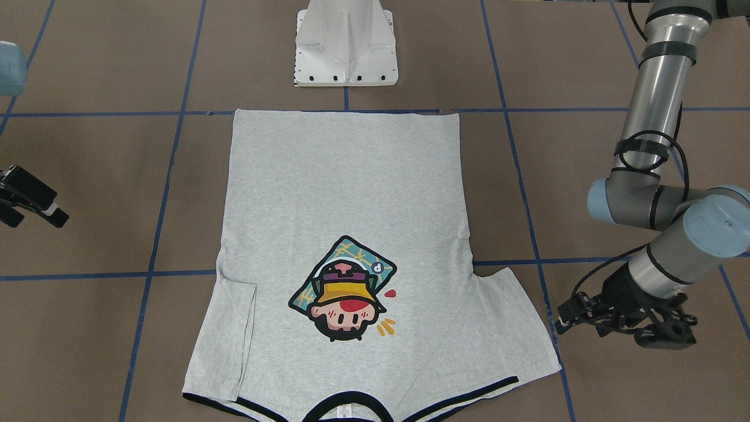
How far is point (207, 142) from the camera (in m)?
0.943
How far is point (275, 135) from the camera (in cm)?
95.9
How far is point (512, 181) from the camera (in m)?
0.935
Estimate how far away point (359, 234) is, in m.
0.860
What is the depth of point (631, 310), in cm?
61.7
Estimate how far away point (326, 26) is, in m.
0.976
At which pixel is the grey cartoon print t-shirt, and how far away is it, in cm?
(347, 286), 81.1 cm
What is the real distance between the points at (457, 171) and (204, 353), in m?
0.642
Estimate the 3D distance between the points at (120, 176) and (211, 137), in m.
0.210
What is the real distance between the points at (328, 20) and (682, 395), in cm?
106.5
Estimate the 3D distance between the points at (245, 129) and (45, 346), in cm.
57.9
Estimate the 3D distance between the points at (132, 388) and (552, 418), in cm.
75.6
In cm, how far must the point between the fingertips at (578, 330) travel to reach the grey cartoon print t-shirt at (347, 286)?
43.8
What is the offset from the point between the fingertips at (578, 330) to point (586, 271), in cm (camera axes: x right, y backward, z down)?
7.4, -11.4, -9.0
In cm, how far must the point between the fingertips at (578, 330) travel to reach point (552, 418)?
16.4
